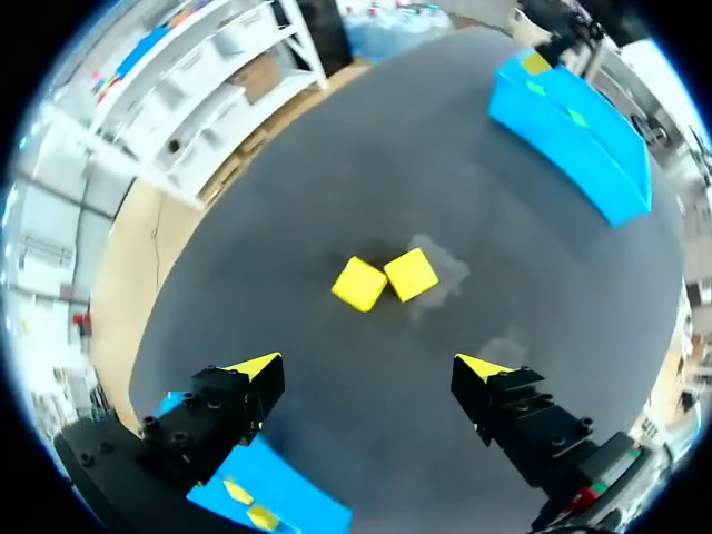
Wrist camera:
The yellow cube at x=412, y=275 is roughly 3.1 cm across.
